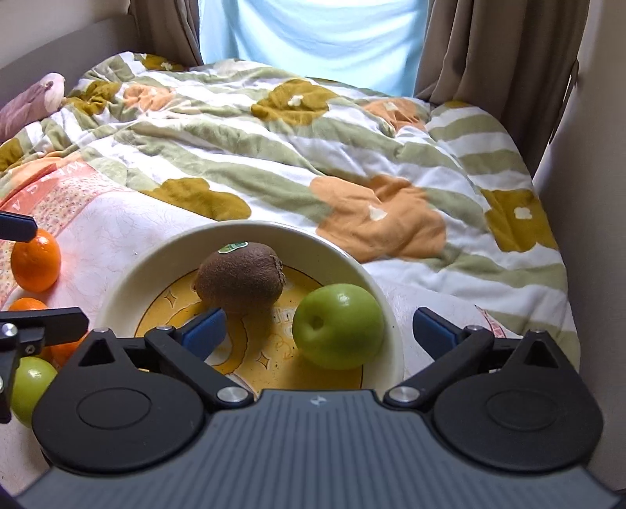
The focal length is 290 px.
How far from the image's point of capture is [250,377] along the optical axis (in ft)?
0.56

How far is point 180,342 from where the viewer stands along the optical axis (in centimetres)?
9.0

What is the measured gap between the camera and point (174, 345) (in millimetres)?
77

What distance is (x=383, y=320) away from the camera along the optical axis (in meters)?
0.16

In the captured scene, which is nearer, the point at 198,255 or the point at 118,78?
the point at 198,255

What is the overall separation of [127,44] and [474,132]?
1.69 meters

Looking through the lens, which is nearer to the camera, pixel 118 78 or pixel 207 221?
pixel 207 221

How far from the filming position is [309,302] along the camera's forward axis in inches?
6.13

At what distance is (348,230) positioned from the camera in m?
0.52

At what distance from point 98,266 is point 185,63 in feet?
4.91

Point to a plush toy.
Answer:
[31,104]

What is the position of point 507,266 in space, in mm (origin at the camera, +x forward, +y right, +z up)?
(480, 373, -50)

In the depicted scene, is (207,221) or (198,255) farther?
(207,221)

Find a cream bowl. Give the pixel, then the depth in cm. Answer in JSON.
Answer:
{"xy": [157, 259], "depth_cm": 19.8}

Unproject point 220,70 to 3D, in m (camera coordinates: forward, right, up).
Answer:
(1.059, -0.413, 0.735)

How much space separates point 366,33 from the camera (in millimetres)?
1056

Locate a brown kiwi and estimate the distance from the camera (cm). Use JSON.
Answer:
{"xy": [240, 277], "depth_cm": 18.0}

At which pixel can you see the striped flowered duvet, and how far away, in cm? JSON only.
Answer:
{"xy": [313, 137], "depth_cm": 69.1}

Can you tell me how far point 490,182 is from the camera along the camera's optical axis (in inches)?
27.14

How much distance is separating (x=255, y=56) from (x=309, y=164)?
1019 millimetres

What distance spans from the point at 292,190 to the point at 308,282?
0.37 metres

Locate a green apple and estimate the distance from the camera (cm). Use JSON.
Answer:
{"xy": [339, 326], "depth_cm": 15.1}
